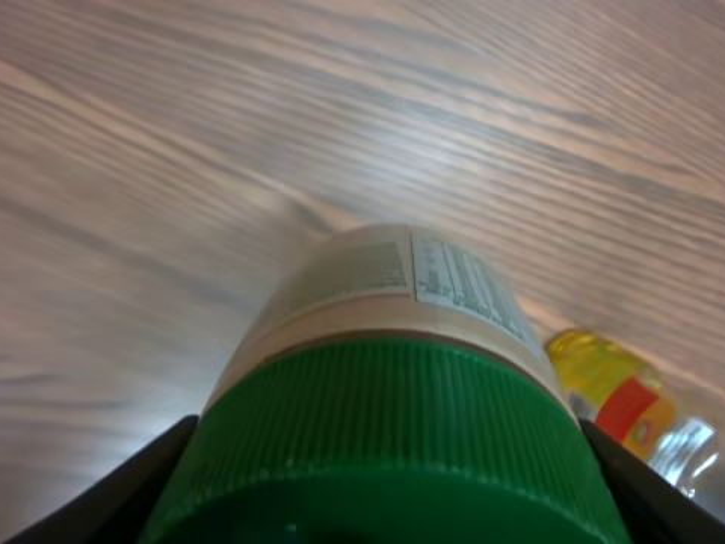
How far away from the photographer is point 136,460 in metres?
0.07

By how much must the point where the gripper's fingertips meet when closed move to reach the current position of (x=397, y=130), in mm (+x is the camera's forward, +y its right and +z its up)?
(197, 18, 118)

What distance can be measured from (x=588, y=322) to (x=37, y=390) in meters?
0.35

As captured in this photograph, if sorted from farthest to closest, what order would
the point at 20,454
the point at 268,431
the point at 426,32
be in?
the point at 20,454
the point at 426,32
the point at 268,431

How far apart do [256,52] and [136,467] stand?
259 mm

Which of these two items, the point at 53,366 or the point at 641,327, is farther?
the point at 641,327

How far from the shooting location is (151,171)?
0.938 ft

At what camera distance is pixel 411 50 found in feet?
0.93

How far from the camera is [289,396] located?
0.214 feet

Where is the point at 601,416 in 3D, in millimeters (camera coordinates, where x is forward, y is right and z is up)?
(245, 123, -74)

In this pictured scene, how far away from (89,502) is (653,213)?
1.121 ft

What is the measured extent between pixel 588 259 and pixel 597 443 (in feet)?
0.86

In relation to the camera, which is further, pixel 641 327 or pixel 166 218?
pixel 641 327

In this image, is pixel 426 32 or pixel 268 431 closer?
pixel 268 431

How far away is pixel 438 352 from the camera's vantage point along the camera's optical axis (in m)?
0.07

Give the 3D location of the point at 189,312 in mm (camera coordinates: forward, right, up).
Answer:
(302, -105, -24)

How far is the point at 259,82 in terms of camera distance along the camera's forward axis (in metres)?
0.28

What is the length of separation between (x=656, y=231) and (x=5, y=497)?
1.476ft

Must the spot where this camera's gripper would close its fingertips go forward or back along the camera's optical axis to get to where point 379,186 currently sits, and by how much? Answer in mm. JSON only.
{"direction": "forward", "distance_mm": 201}

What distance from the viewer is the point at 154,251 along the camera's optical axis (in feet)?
0.96

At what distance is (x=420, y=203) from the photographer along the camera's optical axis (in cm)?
30.0

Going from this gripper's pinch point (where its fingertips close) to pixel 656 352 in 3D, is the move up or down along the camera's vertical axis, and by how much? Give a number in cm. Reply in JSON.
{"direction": "down", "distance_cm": 2.2}

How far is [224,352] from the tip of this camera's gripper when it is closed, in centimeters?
23.0

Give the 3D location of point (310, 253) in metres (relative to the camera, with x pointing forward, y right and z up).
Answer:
(0.300, -0.031, 0.011)

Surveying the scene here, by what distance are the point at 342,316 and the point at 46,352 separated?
0.29 m

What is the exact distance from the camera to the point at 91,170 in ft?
0.93

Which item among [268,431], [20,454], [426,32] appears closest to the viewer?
[268,431]
